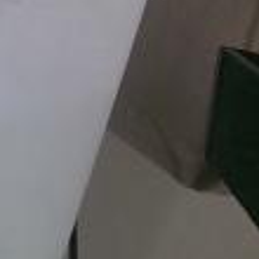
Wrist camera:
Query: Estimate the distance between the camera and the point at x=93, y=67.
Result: 24.5cm
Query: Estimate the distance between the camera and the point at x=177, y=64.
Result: 42.4cm
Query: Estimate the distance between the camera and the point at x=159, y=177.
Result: 111.7cm
